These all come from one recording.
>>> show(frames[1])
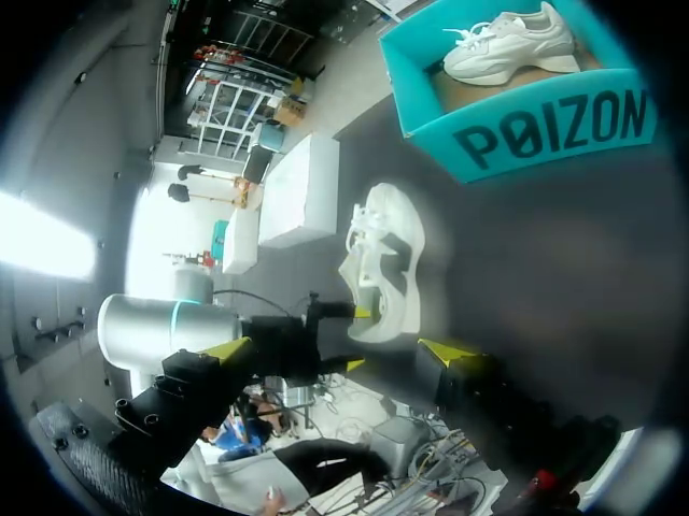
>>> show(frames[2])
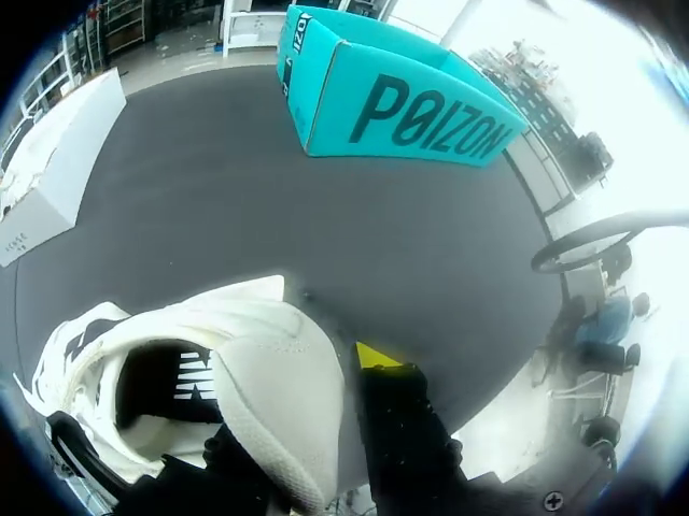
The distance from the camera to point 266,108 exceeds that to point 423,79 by 108 millimeters.
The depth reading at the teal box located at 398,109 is 216 millimeters.
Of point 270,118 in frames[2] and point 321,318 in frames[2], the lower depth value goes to point 321,318 in frames[2].
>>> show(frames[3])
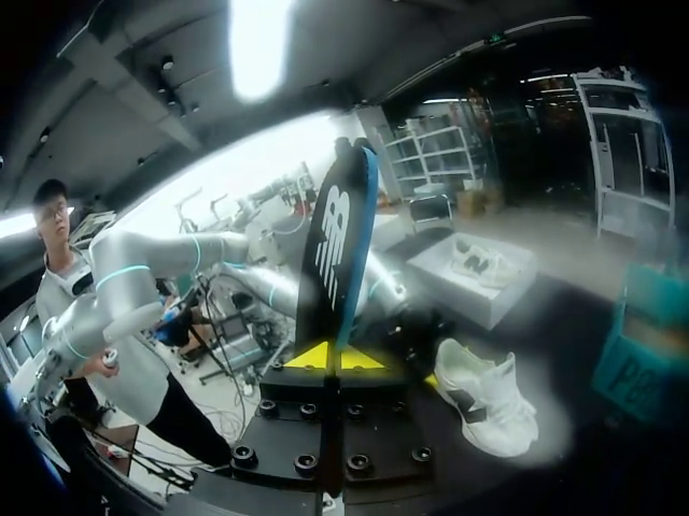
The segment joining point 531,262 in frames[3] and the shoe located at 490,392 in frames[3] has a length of 433 millimeters.
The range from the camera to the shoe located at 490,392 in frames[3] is 268 millimeters.
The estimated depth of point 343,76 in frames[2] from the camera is 162 millimeters.
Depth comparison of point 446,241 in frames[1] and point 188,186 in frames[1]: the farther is point 188,186 in frames[1].
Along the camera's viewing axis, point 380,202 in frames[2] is 272 millimeters out.
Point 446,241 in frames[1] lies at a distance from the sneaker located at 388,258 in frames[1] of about 102 millimeters.
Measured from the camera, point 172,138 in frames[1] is 3632 millimeters away.
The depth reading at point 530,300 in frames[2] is 315 millimeters.
